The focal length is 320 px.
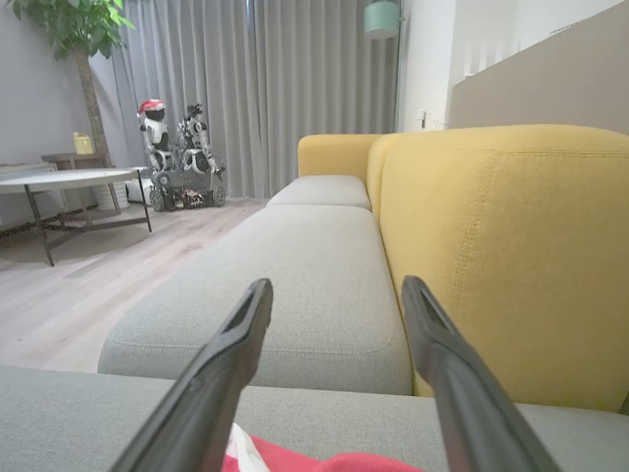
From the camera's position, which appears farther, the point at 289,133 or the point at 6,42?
the point at 289,133

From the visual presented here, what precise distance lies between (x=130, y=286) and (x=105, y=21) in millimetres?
2445

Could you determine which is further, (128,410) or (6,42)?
(6,42)

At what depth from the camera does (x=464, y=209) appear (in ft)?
1.358

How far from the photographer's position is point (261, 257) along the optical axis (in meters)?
0.843

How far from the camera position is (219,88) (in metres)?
3.461

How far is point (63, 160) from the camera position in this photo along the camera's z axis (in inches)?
101.86

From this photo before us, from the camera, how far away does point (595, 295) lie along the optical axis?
372 millimetres

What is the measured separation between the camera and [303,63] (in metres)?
3.364

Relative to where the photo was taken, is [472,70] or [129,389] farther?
[472,70]

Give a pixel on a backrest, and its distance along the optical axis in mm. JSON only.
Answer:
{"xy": [529, 262], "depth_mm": 378}

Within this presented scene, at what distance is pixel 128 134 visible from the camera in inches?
140.69

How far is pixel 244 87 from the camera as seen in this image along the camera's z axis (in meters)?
3.450

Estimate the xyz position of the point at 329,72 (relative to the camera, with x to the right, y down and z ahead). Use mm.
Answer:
(159, -1639, 3374)

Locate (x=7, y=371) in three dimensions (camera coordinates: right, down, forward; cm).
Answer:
(-43.3, 19.0, 44.6)

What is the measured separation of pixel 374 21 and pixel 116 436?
3356mm

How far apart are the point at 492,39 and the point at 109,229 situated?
2753mm

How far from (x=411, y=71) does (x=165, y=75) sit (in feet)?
8.010
